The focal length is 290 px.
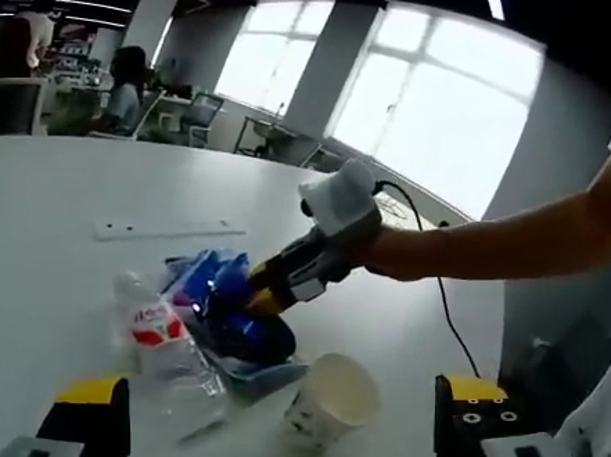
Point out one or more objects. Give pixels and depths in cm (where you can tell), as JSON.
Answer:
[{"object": "paper cup", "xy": [330, 403], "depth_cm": 18.8}, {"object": "clear bottle", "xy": [164, 355]}]

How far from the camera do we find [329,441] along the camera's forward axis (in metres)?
0.196

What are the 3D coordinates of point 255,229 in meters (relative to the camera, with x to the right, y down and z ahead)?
(-0.103, 0.001, 0.602)

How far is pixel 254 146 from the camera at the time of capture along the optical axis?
3229 mm

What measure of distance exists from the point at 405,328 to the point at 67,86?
3.125 meters

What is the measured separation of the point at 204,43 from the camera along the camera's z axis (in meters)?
4.383

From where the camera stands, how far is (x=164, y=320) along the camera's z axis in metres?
0.220

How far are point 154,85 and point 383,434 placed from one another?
12.792ft

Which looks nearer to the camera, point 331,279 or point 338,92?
point 331,279

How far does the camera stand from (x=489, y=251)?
10.21 inches

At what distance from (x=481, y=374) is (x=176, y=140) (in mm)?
2886

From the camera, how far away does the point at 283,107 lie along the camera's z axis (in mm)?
3292

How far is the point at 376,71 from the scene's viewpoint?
2.604 meters

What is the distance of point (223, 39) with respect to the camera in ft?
13.347

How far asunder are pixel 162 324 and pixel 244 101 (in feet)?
13.350

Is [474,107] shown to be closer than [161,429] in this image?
No

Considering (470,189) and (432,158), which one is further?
(432,158)

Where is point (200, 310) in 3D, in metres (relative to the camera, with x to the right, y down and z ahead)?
(-0.103, 0.080, 0.265)
